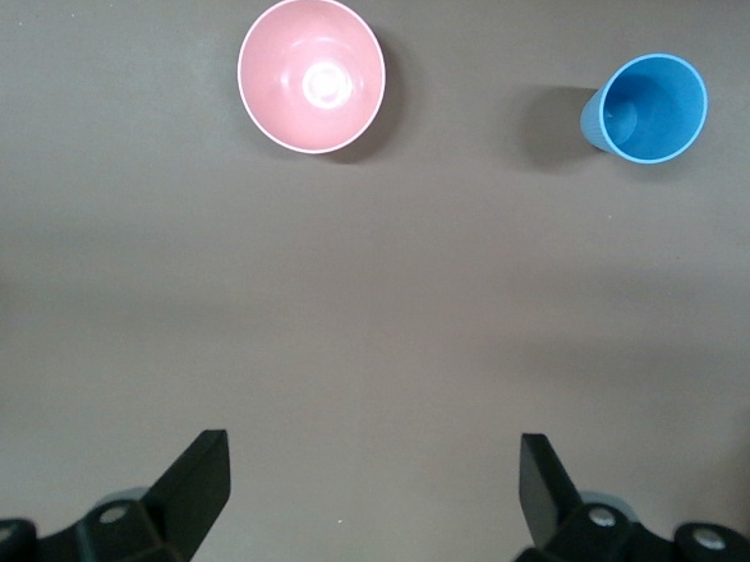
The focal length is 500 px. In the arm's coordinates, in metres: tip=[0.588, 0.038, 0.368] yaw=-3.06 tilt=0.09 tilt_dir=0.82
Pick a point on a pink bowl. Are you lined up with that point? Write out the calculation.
Pink bowl: at (311, 58)
Spot straight below the gripper: (422, 258)
Gap right in the image ≈ -0.108 m
Gap up in the image ≈ 0.203 m
Image right, in the arm's axes = (cos(yaw), sin(yaw)) = (cos(-3.06), sin(-3.06)) = (-0.997, -0.082)
Image up, in the arm's axes = (-sin(yaw), cos(yaw)) = (0.082, -0.997)
Move = gap right × image right + gap up × image up = -0.108 × (-0.997, -0.082) + 0.203 × (0.082, -0.997) = (0.124, -0.194) m
Goal = tip + move = (0.588, 0.038) + (0.124, -0.194) = (0.712, -0.156) m
Distance to move = √(0.124² + (-0.194)²) = 0.230 m
Lined up (within 0.02 m)? 0.230 ≥ 0.02, so no
